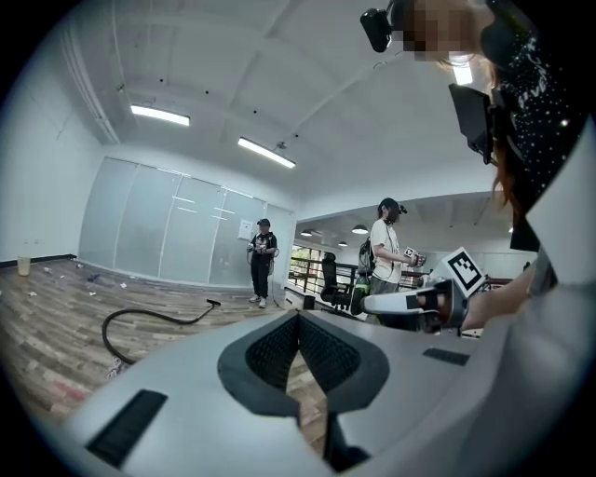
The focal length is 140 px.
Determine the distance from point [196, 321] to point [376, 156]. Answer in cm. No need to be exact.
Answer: Best guess: 435 centimeters.
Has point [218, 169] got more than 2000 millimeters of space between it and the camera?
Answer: Yes.
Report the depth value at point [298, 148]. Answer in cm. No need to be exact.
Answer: I'd estimate 340 centimeters.
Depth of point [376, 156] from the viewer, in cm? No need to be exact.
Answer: Roughly 259 centimeters.
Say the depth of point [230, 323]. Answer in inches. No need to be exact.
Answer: Approximately 65 inches.
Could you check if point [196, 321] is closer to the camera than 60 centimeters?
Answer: No.
